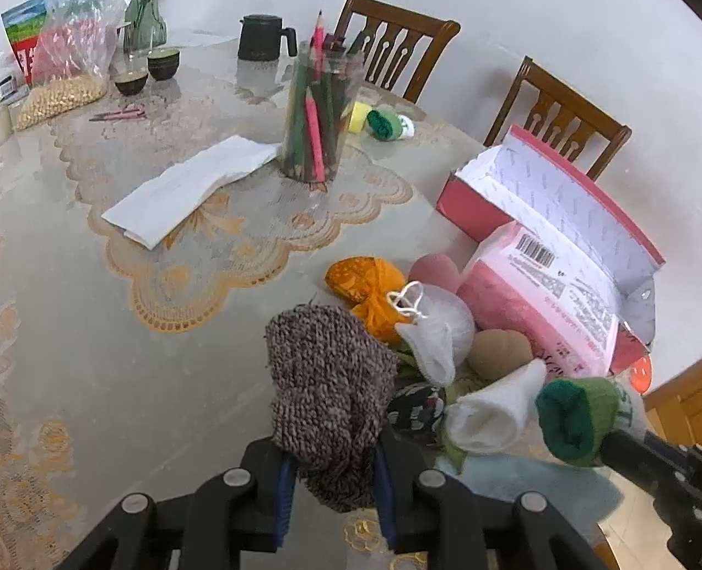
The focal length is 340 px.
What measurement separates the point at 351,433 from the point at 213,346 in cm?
13.9

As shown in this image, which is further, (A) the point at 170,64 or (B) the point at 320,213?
(A) the point at 170,64

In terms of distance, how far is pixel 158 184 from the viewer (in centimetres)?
27.7

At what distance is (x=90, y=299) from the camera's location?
0.194 m

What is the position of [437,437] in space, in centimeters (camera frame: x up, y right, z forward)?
(-8.2, 4.9, 16.7)

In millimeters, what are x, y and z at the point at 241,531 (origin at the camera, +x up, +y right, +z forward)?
(-55, -24, 58)

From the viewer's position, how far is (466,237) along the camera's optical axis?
0.336 meters

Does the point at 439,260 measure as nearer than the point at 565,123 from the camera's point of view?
Yes

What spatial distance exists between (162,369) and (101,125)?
405mm

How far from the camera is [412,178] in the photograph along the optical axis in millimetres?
381

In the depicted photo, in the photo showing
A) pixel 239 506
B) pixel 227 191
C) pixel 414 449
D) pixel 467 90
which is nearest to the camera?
pixel 239 506

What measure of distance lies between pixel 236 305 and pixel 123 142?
0.299 metres

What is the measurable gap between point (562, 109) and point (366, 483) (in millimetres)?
1163

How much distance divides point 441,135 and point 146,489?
1.877 ft

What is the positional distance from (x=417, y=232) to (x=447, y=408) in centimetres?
18.9

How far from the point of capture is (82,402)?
0.151 metres

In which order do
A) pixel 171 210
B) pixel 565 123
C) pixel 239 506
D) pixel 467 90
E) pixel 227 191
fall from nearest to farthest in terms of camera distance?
pixel 239 506 → pixel 171 210 → pixel 227 191 → pixel 565 123 → pixel 467 90

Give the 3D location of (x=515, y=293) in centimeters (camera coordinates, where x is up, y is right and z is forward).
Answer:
(-0.4, 11.9, 22.3)

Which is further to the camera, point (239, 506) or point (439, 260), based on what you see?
point (439, 260)

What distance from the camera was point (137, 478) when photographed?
13.6 centimetres

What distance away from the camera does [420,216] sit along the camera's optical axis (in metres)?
0.336

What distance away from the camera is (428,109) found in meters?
1.217

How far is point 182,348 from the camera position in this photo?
193mm
